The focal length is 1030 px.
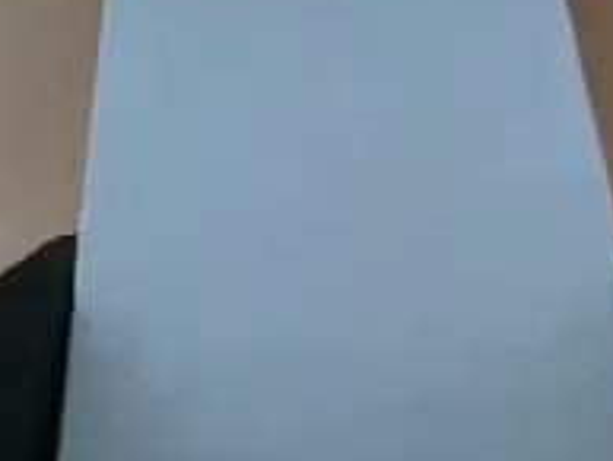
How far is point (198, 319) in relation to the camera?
3.47 inches

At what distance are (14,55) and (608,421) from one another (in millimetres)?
117

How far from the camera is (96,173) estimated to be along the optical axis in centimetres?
9.6

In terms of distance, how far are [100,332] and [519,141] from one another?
4.3cm

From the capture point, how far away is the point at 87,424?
0.084m

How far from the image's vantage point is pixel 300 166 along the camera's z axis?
9.6 cm

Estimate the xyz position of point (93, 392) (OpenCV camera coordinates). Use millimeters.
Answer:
(-17, 13, 85)

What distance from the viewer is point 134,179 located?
95mm

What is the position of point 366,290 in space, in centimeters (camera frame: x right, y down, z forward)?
(0.5, 0.5, 9.0)

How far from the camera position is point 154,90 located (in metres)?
0.100

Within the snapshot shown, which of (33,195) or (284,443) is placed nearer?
(284,443)

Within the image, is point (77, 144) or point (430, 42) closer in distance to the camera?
point (430, 42)

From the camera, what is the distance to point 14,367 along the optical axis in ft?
0.268

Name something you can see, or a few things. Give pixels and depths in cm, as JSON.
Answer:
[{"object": "flat white lid", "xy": [331, 122], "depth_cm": 9.8}]

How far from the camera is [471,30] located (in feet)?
0.343

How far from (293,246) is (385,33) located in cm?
2.6

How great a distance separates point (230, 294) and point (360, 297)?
0.011 metres

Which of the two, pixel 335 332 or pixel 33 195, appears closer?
pixel 335 332
